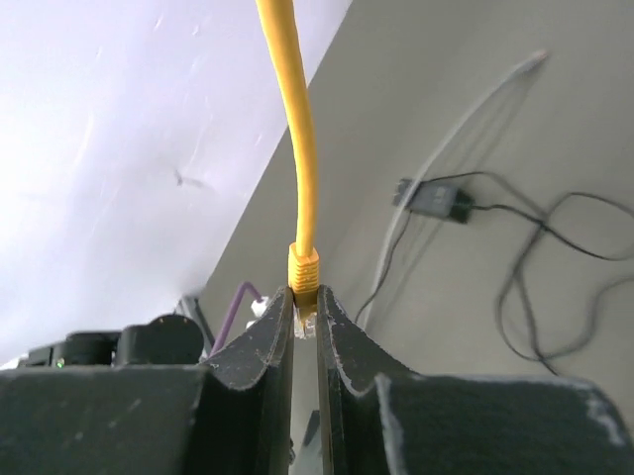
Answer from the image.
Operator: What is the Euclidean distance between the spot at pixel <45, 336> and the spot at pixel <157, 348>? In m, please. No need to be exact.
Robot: 0.62 metres.
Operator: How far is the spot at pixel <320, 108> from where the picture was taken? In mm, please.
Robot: 653 millimetres.
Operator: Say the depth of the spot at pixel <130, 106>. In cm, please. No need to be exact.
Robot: 65 centimetres.
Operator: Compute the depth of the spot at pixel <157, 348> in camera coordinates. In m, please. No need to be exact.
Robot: 0.34 metres.
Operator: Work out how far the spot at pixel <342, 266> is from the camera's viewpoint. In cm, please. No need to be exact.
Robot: 53 centimetres.
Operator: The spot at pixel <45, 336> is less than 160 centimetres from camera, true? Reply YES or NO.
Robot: YES.
